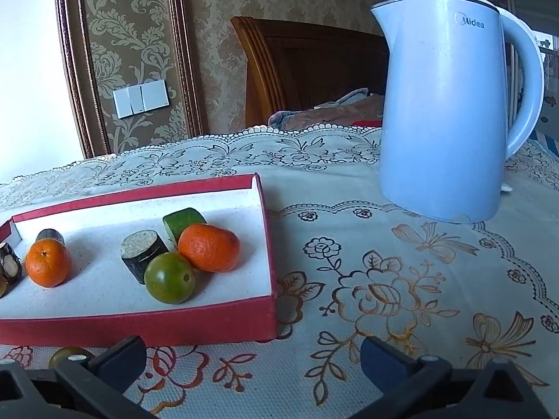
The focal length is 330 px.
**If you widened the canvas to add room next to the green tomato at column 169, row 279 on the side away from the tall pale blue kettle, which edge would you extend, left or right?**
left

**A guess about which side of the tall pale blue kettle the green tomato at column 169, row 279 is on turned out correct. Which side was guessed, right or left?**
left

**In OpenGL-style texture coordinates with v = 0 at the bottom of the image, which has the smaller v, the green tomato at column 169, row 279 or the tall pale blue kettle?**
the green tomato

**Would a line sliding down from the top of the photo reach the green tomato at column 169, row 279 before the tall pale blue kettle?**
no

